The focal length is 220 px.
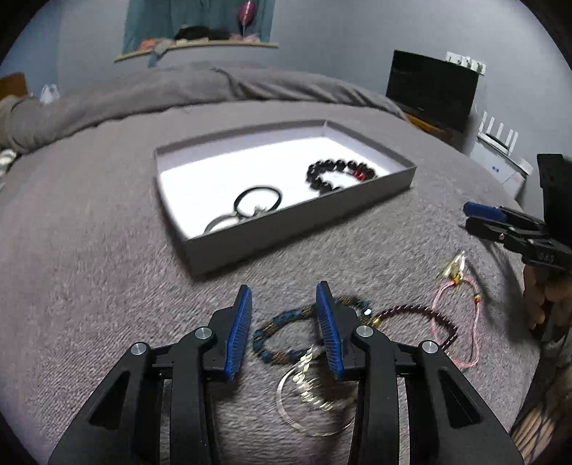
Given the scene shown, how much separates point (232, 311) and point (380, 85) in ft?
7.34

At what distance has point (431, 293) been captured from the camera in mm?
142

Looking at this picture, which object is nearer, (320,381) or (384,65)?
(320,381)

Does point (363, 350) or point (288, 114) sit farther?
point (288, 114)

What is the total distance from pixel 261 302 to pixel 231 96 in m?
0.68

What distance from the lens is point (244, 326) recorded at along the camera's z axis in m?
0.10

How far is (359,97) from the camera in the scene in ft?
2.39

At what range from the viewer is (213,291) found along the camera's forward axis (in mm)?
138

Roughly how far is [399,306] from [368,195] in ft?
0.38

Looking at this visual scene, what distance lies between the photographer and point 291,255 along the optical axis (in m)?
0.17

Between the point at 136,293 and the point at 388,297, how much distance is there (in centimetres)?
17.9

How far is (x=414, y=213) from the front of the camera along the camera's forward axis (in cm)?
22.4

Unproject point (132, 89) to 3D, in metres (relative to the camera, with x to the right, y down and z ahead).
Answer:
(-0.499, -0.469, 0.483)

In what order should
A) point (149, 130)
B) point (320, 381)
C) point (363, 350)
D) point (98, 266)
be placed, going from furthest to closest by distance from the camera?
point (149, 130) > point (98, 266) > point (320, 381) > point (363, 350)

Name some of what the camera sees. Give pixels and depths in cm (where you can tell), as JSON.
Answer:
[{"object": "dark screen", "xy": [433, 83], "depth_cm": 98.8}, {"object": "blue-and-gold bead bracelet", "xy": [285, 333]}, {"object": "grey tray", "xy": [299, 228], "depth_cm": 17.4}, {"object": "thin ring", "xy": [219, 224]}, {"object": "black bead bracelet", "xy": [335, 174]}, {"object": "black hair tie", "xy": [257, 201]}]

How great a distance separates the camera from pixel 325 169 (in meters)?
0.27

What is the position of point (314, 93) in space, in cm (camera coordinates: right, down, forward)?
(10.1, -49.2, 67.7)

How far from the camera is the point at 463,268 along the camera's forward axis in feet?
0.52
